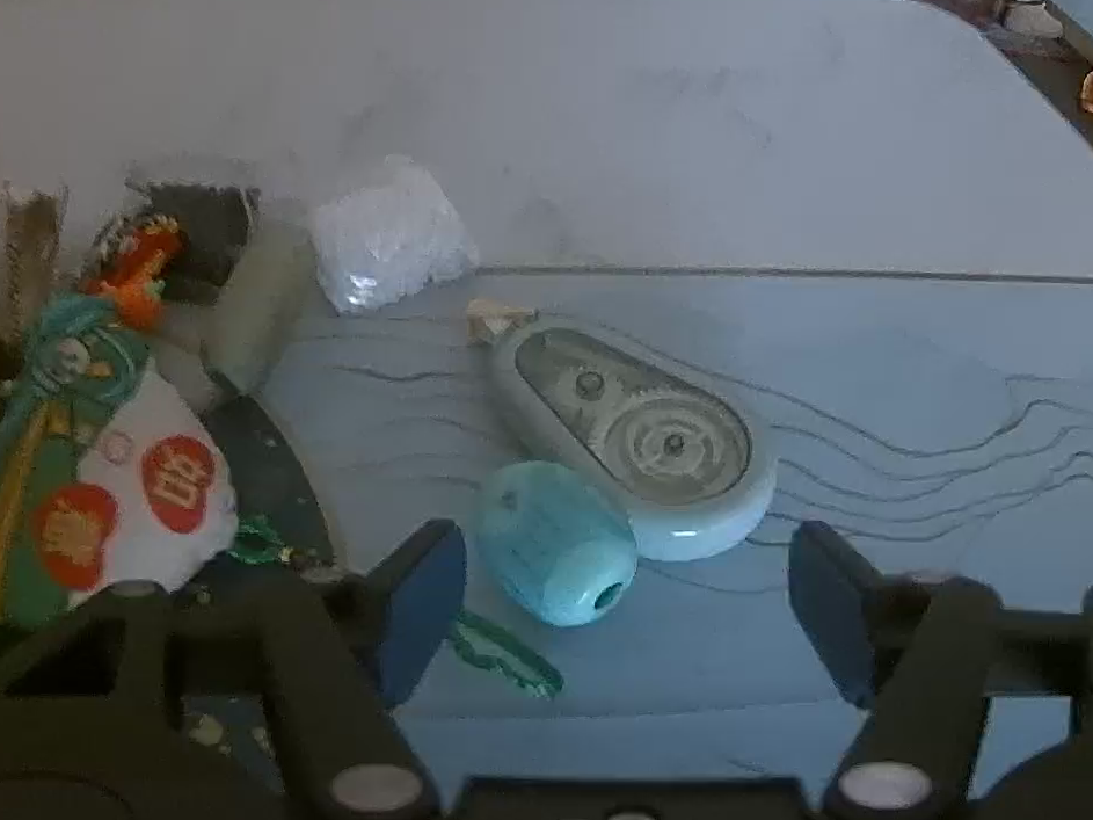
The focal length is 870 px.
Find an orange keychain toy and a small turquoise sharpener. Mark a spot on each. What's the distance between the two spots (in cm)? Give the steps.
Orange keychain toy: pixel (135, 261), depth ~ 23.2 cm
Small turquoise sharpener: pixel (555, 557), depth ~ 17.6 cm
Offset across the image ~ 15.3 cm
Depth offset = 23.2 - 17.6 = 5.6 cm
Straight-line distance = sqrt(offset across the image**2 + depth offset**2) = sqrt(15.3**2 + 5.6**2) = 16.3 cm
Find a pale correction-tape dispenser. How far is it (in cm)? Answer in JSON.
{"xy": [642, 441], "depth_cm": 20.9}
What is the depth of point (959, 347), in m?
0.263
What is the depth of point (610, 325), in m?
0.258
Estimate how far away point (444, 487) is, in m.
0.211
